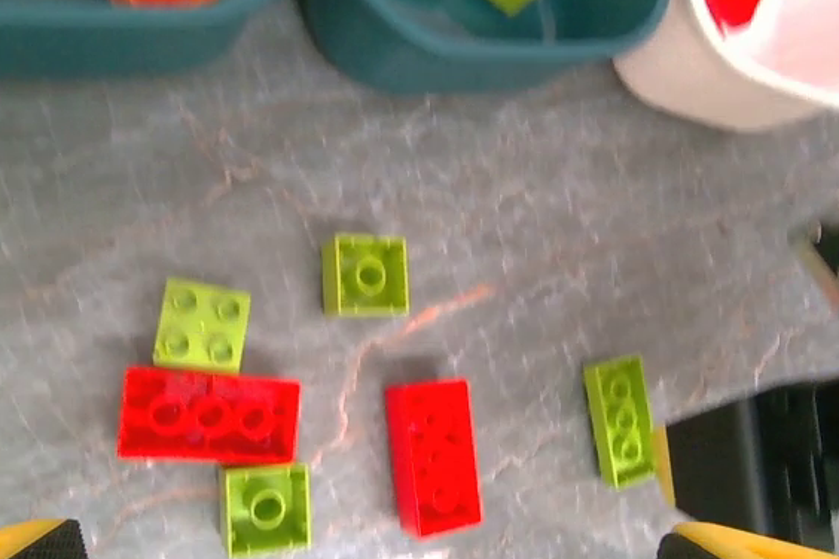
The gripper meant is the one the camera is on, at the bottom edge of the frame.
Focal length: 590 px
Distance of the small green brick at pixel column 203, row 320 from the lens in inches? ~8.6 inches
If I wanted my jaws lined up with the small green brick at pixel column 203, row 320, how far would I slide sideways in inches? left 2.5 inches
